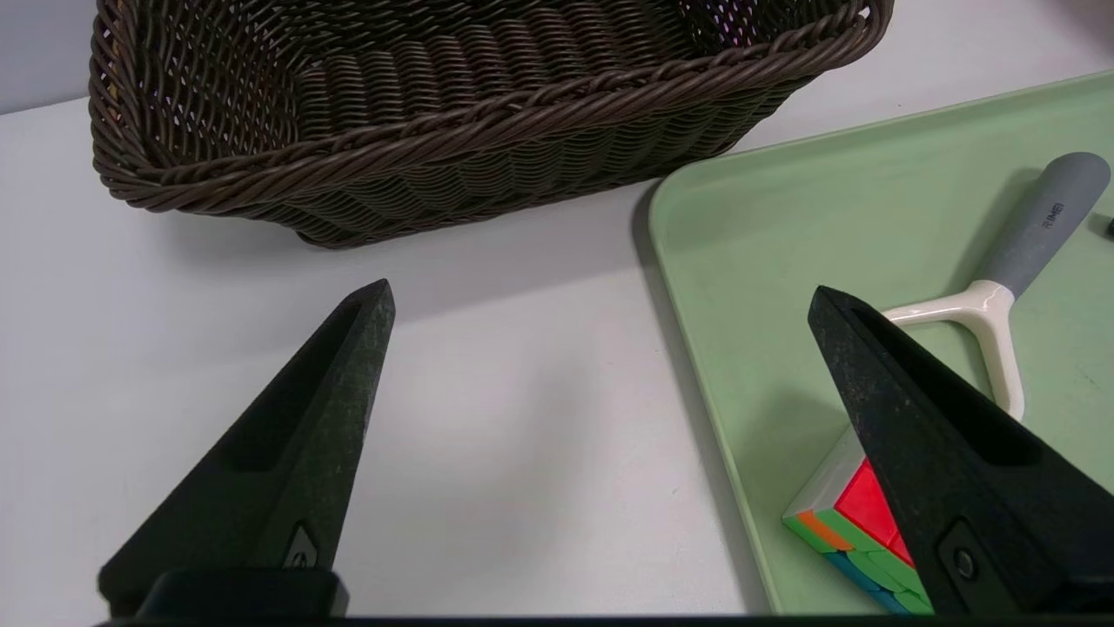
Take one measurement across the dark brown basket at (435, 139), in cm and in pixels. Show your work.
Actual span ≈ 26.8 cm
Opposite edges: (91, 124), (757, 124)
Span in pixels = 757 - 91 = 666 px
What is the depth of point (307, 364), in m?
0.093
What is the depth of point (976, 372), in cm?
23.6
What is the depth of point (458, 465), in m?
0.243
